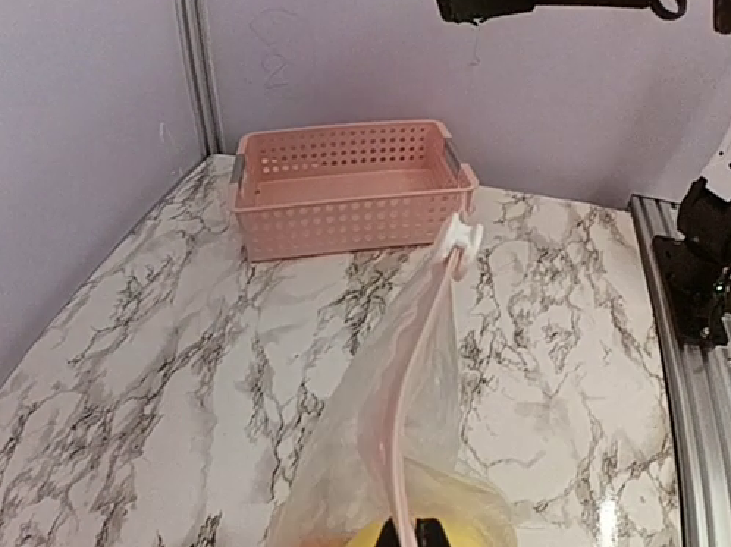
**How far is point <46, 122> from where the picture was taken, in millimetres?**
Around 499 millimetres.

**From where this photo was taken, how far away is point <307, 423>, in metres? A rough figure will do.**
Roughly 0.43 metres from the viewpoint.

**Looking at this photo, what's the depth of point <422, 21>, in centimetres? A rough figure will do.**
Its depth is about 64 centimetres.

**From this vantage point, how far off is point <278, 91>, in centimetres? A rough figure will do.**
The camera is 77 centimetres from point <278, 91>.

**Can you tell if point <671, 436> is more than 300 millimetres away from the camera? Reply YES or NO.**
YES

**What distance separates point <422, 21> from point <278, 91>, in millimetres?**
Looks like 264 millimetres.

